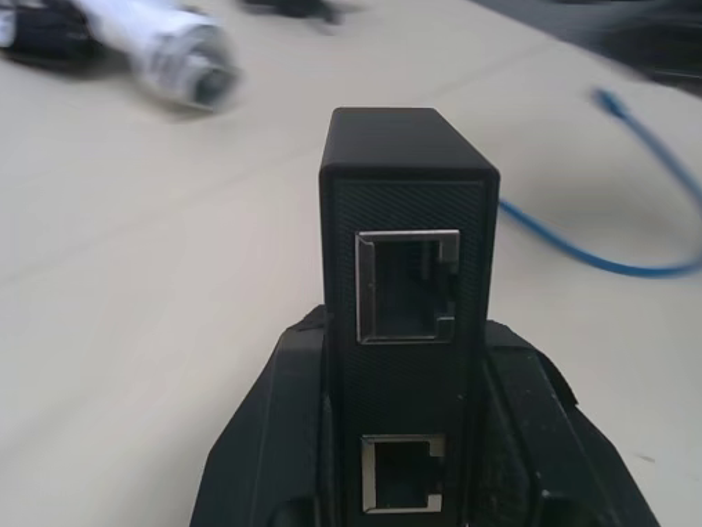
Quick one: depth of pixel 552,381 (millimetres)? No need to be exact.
about 72 millimeters
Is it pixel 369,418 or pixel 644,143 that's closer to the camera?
pixel 369,418
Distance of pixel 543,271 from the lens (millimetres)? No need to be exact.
about 280 millimeters
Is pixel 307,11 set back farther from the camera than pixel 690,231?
yep
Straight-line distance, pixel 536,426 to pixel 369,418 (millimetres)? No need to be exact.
about 23 millimeters
